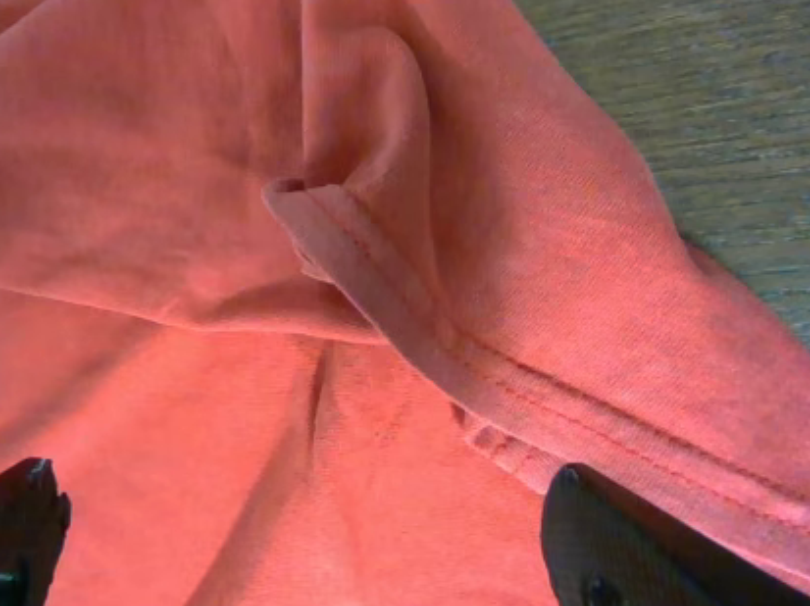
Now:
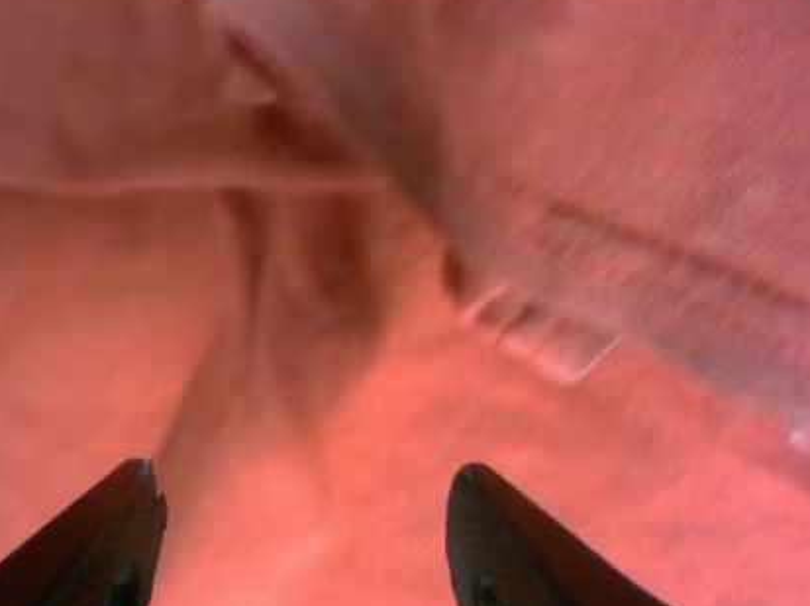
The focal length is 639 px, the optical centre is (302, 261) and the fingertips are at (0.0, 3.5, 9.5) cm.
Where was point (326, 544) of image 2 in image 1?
out of view
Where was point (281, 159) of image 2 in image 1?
[336, 319]
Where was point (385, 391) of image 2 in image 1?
[406, 491]
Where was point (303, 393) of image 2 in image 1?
[345, 489]
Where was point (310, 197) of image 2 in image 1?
[356, 345]
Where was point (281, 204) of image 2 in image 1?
[334, 349]
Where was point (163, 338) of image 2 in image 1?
[243, 438]
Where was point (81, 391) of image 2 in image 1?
[178, 473]
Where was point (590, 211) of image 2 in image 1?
[544, 371]
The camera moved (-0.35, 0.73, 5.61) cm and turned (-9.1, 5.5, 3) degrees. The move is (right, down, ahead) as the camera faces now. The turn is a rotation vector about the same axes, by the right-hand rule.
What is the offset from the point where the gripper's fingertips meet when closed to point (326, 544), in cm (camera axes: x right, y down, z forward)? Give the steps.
Match in image 1: out of view, so can't triangulate
Estimated depth ~ 14.6 cm
Right of the camera = (x - centre x) * depth / focal length = (326 - 302) * 14.6 / 639 = 0.5 cm
Down from the camera = (y - centre y) * depth / focal length = (544 - 261) * 14.6 / 639 = 6.5 cm
Offset = (right, down, depth) - fingertips = (0.5, 6.5, 14.6) - (0.0, 3.5, 9.5) = (0.5, 3.0, 5.1) cm
Is that point where the fingertips would close? no
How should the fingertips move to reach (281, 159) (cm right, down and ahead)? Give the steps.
Match in image 1: (336, 319)
Lens distortion: small
Without the rotation = (336, 319) rotated by (9.1, -5.5, -3) degrees = (275, 217)
Parallax in y = 217 - 159 = 58 px
Pixels from centre = 217 - 261 = -44 px
Depth = (focal length * move down - pixels from centre * move ahead) / parallax = (639 * 0.73 - (-44) * 5.61) / 58 = (466.47 - (-246.84)) / 58 = 713.31 / 58 = 12.3 cm
Right of the camera = (x - centre x) * depth / focal length = (281 - 302) * 12.3 / 639 = -0.4 cm
Down from the camera = (y - centre y) * depth / focal length = (159 - 261) * 12.3 / 639 = -2.0 cm
Offset = (right, down, depth) - fingertips = (-0.4, -2.0, 12.3) - (0.0, 3.5, 9.5) = (-0.4, -5.5, 2.8) cm
Is that point where the fingertips would close? no
